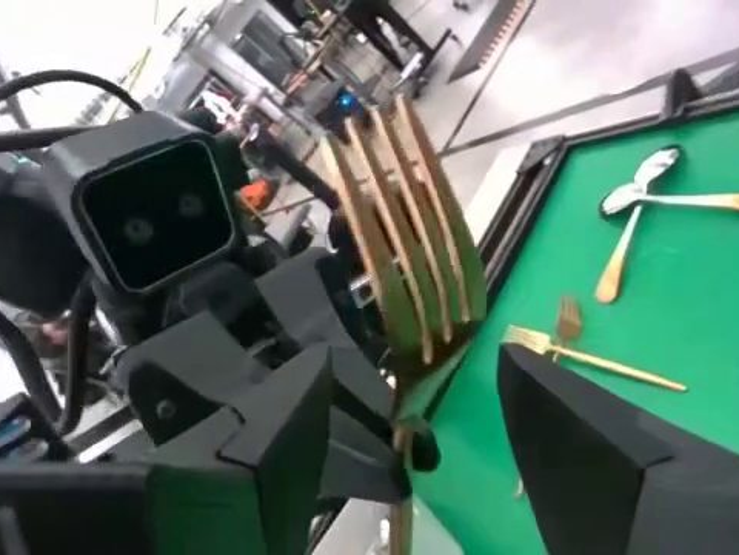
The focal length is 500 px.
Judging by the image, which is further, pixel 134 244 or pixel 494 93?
pixel 494 93

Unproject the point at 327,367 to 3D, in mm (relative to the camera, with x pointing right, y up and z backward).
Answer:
(-8, -17, -94)

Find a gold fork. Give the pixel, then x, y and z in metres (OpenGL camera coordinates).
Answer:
[593, 359], at (0.210, -0.077, -0.466)

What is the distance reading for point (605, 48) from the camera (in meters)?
2.566

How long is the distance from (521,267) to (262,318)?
0.521 meters

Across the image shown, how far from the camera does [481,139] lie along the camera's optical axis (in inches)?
121.02

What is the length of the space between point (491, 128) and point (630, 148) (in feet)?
8.482

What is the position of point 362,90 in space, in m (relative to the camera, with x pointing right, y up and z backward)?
(-0.069, 1.835, -4.900)

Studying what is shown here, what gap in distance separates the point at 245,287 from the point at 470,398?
447 mm

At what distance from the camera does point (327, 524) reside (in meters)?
0.549

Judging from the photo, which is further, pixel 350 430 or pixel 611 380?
pixel 611 380

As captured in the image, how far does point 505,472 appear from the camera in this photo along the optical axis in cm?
47.2

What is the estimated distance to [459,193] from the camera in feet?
9.379

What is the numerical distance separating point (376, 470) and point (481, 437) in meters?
0.424

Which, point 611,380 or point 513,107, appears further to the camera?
point 513,107

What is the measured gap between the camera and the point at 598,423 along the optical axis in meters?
0.069

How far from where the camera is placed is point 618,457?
0.062 m

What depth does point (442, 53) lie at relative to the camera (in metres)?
4.815
